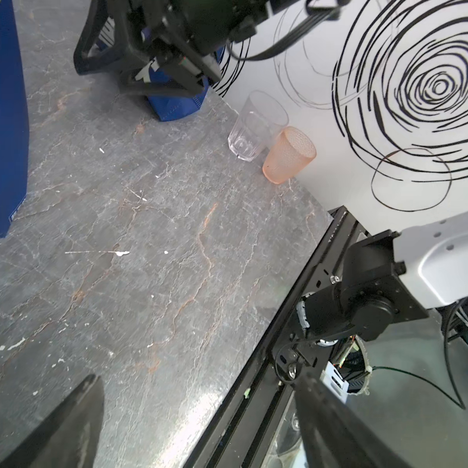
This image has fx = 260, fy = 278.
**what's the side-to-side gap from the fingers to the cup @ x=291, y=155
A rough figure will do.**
Right: 0.16m.

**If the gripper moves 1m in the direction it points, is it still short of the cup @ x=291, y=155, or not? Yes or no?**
No.

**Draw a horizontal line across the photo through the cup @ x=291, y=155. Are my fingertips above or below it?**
Below.

